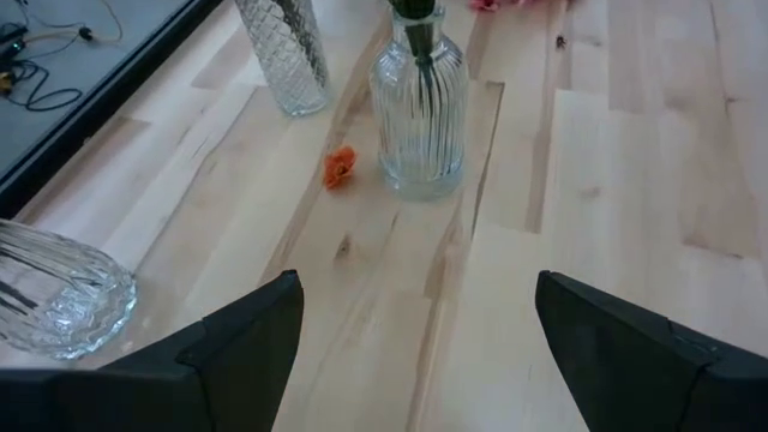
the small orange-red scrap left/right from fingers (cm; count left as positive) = 5
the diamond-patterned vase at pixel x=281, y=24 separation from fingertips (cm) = 26
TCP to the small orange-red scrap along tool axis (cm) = 20
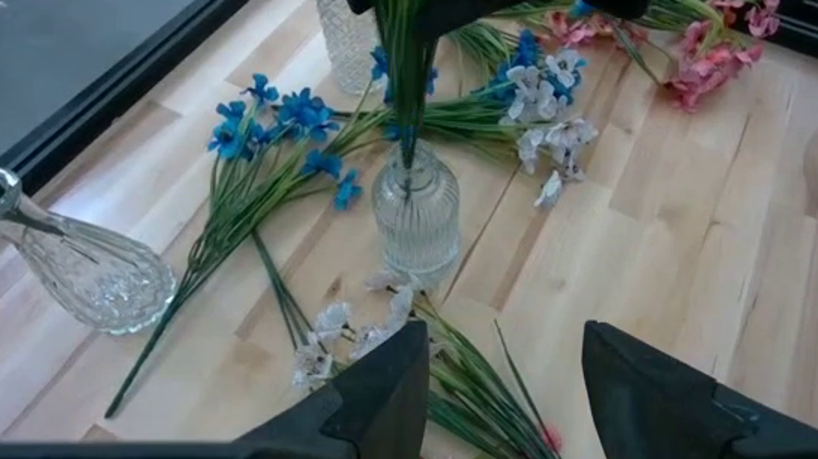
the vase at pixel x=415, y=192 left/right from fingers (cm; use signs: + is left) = 4
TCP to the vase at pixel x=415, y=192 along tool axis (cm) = 21
